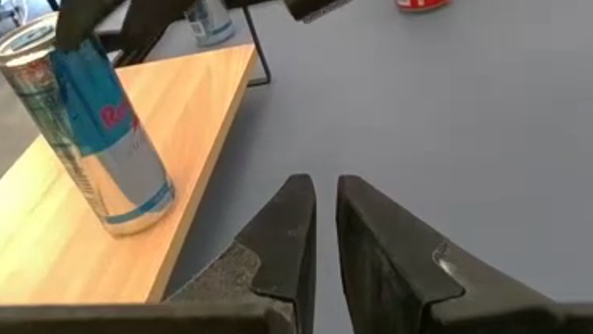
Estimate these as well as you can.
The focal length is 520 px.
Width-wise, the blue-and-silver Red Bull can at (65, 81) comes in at 52 millimeters.
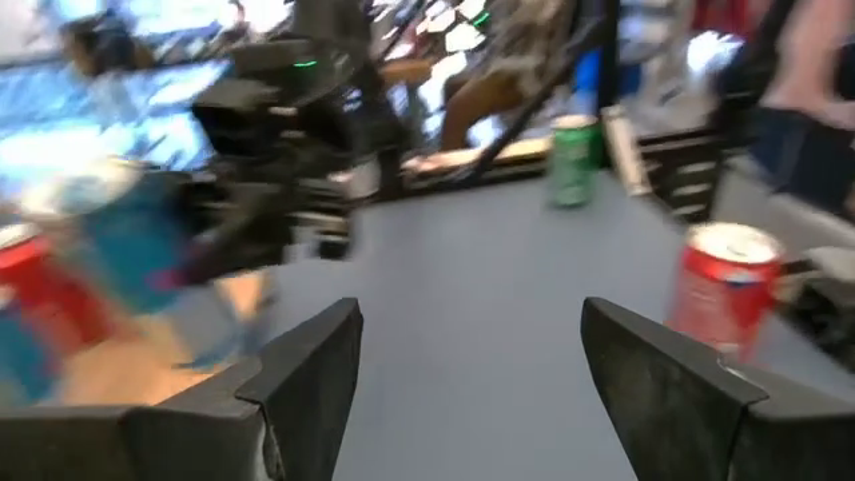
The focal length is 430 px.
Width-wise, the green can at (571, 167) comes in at 67 millimeters.
